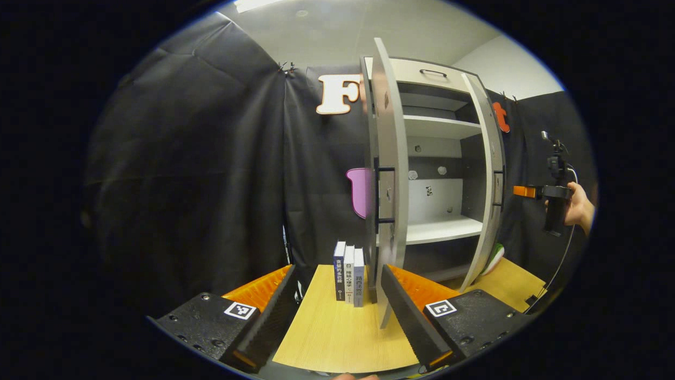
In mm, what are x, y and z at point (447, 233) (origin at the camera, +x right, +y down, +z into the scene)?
(393, 176, 508)

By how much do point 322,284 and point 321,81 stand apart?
3.923 ft

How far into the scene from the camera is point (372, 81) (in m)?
0.415

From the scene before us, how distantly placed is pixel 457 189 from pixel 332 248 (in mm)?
747

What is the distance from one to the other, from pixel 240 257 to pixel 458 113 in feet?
3.822

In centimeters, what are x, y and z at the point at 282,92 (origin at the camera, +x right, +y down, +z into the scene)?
(-29.8, -60.8, 77.0)

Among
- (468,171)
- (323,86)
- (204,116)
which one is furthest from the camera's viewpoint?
(323,86)

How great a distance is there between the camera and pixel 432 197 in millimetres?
716

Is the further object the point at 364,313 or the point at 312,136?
the point at 312,136

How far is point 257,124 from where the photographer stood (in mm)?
592

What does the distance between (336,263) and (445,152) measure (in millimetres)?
730

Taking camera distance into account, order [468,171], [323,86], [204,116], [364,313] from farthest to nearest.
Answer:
[323,86]
[468,171]
[364,313]
[204,116]

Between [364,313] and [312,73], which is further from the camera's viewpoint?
[312,73]

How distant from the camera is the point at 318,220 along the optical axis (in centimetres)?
88.5

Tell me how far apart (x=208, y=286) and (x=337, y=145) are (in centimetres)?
87.1

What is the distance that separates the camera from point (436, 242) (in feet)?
2.316

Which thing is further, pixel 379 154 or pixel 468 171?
pixel 468 171

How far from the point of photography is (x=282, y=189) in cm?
81.2

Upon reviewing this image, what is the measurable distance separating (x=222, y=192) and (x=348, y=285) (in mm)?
567

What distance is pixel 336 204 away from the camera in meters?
0.874

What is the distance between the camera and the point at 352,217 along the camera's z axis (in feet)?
2.892

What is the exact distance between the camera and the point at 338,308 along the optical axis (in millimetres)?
537

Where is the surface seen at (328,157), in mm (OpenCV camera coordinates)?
(-43, -186, 844)
